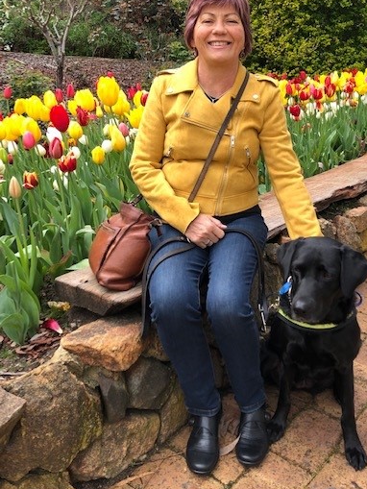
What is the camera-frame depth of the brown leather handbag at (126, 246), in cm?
214.6
